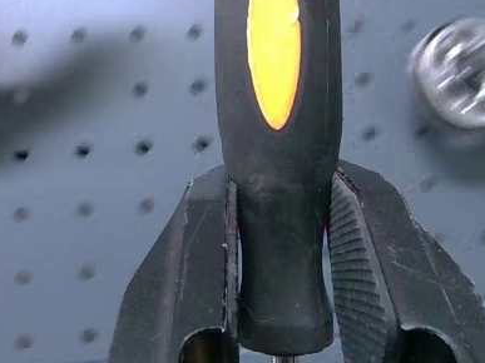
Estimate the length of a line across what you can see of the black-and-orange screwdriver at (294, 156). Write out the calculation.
Real span: about 2.0 cm
Endpoints: (225, 158), (337, 156)
Span in the image = sqrt((337 - 225)^2 + (158 - 156)^2) = 112 px
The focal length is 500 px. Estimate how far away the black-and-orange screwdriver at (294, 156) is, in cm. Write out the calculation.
Depth = focal length * real span / span in the image = 500 * 2.0 / 112 = 8.9 cm
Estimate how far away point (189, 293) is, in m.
0.064
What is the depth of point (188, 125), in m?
0.217
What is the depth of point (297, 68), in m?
0.084
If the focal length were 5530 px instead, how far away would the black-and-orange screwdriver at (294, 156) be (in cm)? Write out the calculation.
Depth = focal length * real span / span in the image = 5530 * 2.0 / 112 = 98.8 cm
